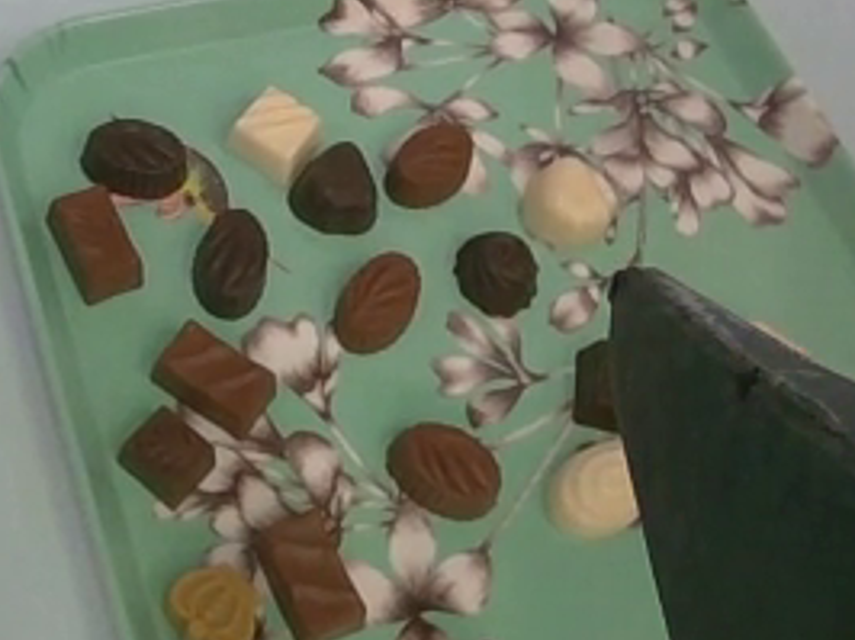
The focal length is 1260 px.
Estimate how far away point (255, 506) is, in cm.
37.4
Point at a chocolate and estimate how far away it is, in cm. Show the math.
Pixel: (107, 268)
Opposite edges: (72, 195), (117, 295)
Size in the image = sqrt((117 - 72)^2 + (295 - 195)^2) = 110 px
Actual size ≈ 3.6 cm
Distance = focal length * actual size / size in the image = 1260 * 3.6 / 110 = 41.2 cm
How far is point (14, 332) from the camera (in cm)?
39.4
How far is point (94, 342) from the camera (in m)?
0.39
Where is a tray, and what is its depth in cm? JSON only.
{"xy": [612, 46], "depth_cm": 50.0}
